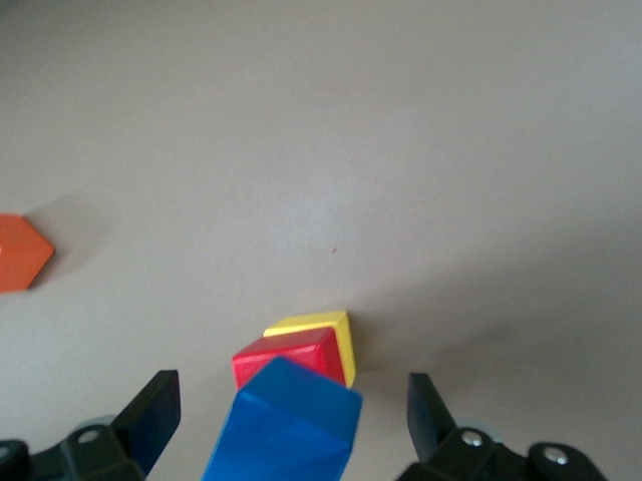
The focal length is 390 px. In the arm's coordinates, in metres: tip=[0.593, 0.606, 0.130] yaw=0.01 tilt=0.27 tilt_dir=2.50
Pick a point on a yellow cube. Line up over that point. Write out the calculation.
Yellow cube: at (339, 330)
Going straight down, the gripper lands at: (297, 383)
Offset right in the picture ≈ 0.003 m
Offset up in the picture ≈ 0.007 m
Picture right, in the arm's axes = (cos(yaw), sin(yaw)) = (cos(0.01), sin(0.01)) = (1.000, 0.010)
Picture up, in the arm's axes = (-sin(yaw), cos(yaw)) = (-0.010, 1.000)
Move = offset right × picture right + offset up × picture up = 0.003 × (1.000, 0.010) + 0.007 × (-0.010, 1.000) = (0.003, 0.007) m
Goal = tip + move = (0.593, 0.606) + (0.003, 0.007) = (0.596, 0.613) m
Distance to move = √(0.003² + 0.007²) = 0.008 m
Already lined up (within 0.02 m)? 0.008 < 0.02, so yes
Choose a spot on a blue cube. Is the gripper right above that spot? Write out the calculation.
Blue cube: at (285, 431)
Going straight down, the gripper lands at: (297, 383)
Offset right in the picture ≈ 0.002 m
Offset up in the picture ≈ -0.010 m
Picture right, in the arm's axes = (cos(yaw), sin(yaw)) = (cos(0.01), sin(0.01)) = (1.000, 0.010)
Picture up, in the arm's axes = (-sin(yaw), cos(yaw)) = (-0.010, 1.000)
Move = offset right × picture right + offset up × picture up = 0.002 × (1.000, 0.010) + (-0.010) × (-0.010, 1.000) = (0.002, -0.010) m
Goal = tip + move = (0.593, 0.606) + (0.002, -0.010) = (0.595, 0.596) m
Distance to move = √(0.002² + (-0.010)²) = 0.010 m
Lined up (within 0.02 m)? 0.010 < 0.02, so yes
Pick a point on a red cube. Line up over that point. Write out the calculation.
Red cube: at (308, 349)
Going straight down, the gripper lands at: (297, 383)
Offset right in the picture ≈ -0.004 m
Offset up in the picture ≈ 0.006 m
Picture right, in the arm's axes = (cos(yaw), sin(yaw)) = (cos(0.01), sin(0.01)) = (1.000, 0.010)
Picture up, in the arm's axes = (-sin(yaw), cos(yaw)) = (-0.010, 1.000)
Move = offset right × picture right + offset up × picture up = -0.004 × (1.000, 0.010) + 0.006 × (-0.010, 1.000) = (-0.004, 0.006) m
Goal = tip + move = (0.593, 0.606) + (-0.004, 0.006) = (0.589, 0.612) m
Distance to move = √((-0.004)² + 0.006²) = 0.007 m
Already lined up (within 0.02 m)? 0.007 < 0.02, so yes
